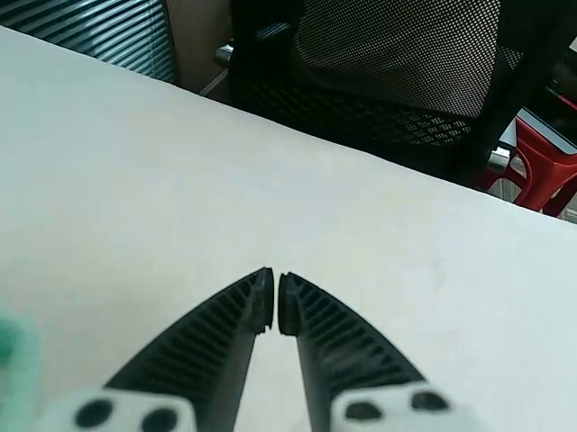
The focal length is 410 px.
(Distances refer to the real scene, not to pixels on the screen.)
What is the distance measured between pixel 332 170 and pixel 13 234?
27.2 cm

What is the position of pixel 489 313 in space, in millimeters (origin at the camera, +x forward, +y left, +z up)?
(310, -154, -78)

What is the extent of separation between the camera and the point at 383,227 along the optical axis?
354 millimetres

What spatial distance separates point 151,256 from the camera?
0.312 metres

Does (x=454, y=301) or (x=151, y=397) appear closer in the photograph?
(x=151, y=397)

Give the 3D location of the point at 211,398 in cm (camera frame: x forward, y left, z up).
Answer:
(8.0, 1.4, -3.6)

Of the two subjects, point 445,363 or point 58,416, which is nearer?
point 58,416

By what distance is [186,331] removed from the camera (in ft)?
0.322

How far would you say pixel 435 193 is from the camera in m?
0.387

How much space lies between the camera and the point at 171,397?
78mm

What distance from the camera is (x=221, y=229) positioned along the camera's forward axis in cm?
33.5

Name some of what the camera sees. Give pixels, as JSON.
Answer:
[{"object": "red stool", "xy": [541, 172]}]

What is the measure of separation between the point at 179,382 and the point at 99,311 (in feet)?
0.744

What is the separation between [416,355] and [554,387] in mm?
95

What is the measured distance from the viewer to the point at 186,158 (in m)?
0.385

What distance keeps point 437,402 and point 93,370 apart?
24.1cm

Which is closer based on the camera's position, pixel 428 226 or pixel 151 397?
pixel 151 397

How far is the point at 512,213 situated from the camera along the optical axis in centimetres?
38.2
